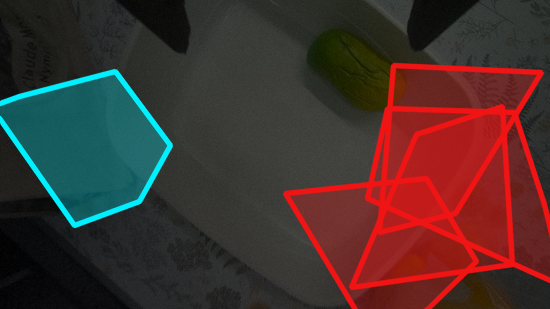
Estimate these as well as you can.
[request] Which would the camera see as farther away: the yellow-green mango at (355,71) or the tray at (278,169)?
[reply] The tray.
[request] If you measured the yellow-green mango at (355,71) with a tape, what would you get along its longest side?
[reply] 11.7 centimetres.
